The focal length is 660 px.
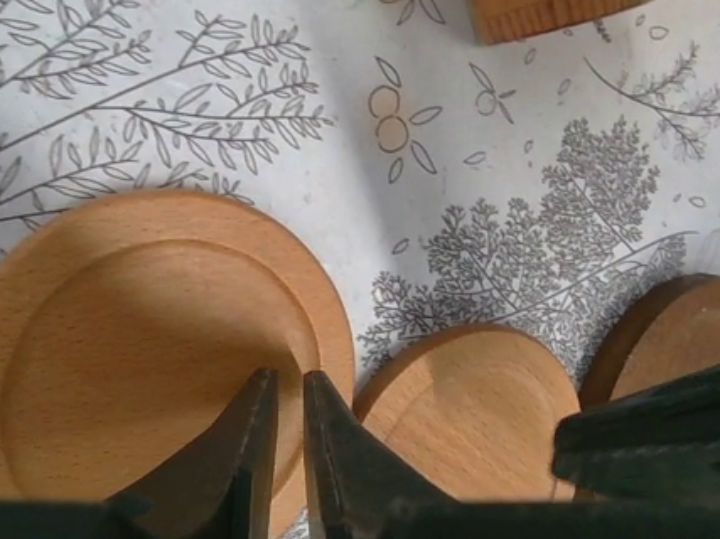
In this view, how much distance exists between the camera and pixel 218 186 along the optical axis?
0.144m

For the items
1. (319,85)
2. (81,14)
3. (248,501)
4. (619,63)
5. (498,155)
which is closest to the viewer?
(248,501)

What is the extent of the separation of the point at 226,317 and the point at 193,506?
0.073 metres

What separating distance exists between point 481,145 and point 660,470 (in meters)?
0.092

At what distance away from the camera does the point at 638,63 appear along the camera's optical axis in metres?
0.210

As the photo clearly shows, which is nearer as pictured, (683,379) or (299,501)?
(683,379)

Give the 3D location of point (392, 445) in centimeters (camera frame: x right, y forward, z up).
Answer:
(0.8, 16.9, -4.6)

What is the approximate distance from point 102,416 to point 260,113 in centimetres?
7.4

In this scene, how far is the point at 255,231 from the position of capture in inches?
5.60

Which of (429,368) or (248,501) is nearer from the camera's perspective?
(248,501)

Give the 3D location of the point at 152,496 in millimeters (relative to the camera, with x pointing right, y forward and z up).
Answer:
(-24, 75, -27)

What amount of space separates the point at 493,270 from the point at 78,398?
116 millimetres

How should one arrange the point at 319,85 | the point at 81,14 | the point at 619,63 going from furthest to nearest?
the point at 619,63
the point at 319,85
the point at 81,14

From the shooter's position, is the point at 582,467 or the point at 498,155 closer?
the point at 582,467

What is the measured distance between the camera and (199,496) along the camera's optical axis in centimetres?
7.5

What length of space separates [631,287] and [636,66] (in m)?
0.069

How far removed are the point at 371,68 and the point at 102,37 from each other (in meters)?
0.063

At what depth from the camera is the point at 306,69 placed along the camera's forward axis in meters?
0.152

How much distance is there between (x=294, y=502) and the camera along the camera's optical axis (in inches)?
6.18

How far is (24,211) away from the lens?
12.3 cm

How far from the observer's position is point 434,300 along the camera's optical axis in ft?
0.588

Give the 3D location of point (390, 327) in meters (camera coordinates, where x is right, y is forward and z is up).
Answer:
(0.008, 0.173, -0.015)

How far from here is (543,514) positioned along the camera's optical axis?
1.35 inches
